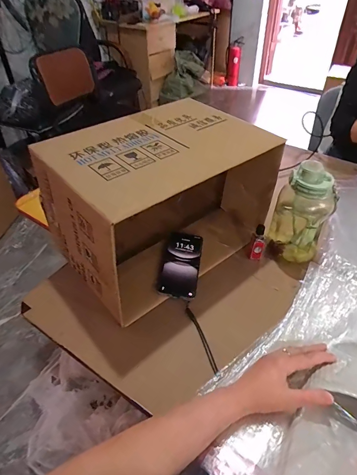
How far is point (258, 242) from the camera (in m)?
0.675
